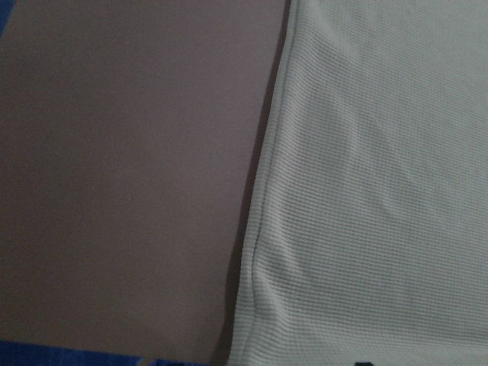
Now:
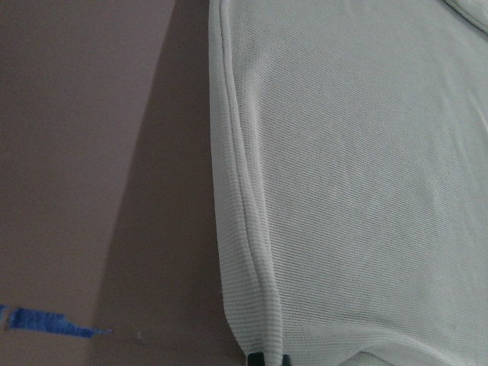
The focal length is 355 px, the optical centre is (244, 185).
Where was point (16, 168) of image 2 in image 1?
[138, 186]
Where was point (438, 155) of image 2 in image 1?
out of view
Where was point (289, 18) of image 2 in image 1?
out of view
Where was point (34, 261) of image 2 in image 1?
[167, 299]
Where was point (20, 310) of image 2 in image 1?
[157, 363]
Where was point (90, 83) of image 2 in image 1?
[209, 78]
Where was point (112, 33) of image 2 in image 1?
[227, 17]
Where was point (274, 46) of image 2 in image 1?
[405, 16]
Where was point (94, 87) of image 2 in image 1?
[213, 82]
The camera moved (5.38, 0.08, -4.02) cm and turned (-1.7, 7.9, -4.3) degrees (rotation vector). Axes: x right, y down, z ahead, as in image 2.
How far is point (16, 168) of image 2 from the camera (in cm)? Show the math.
Match in image 1: (138, 186)
Lens distortion: small
Corrected for the turn = (138, 186) rotated by (1.7, -7.9, 4.3) degrees = (83, 165)
Disparity in x = 83 - 16 = 67 px
Pixels from centre = 83 - 244 = -161 px
Depth = (focal length * move right - pixels from centre * move ahead) / disparity = (355 * 5.38 - (-161) * (-4.02)) / 67 = (1909.9 - 647.22) / 67 = 1262.68 / 67 = 18.8 cm
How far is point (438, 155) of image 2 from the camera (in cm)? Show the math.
Match in image 1: out of view, so can't triangulate
Depth: about 34.4 cm
